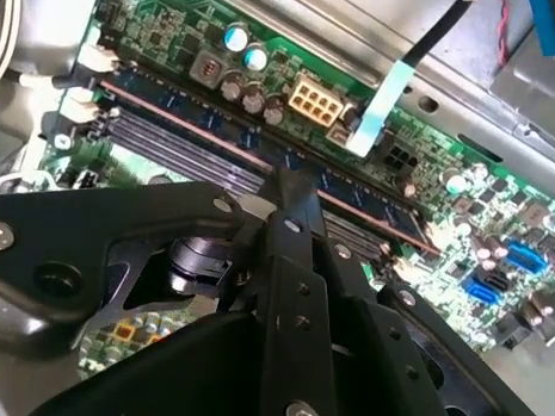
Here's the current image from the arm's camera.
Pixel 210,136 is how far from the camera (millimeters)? 160 mm
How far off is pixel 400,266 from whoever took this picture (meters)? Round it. 0.21 m
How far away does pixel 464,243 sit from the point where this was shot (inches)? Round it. 9 in
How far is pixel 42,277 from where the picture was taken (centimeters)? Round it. 7 cm
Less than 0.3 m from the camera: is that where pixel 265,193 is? Yes
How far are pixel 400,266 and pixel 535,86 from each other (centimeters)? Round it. 9 cm
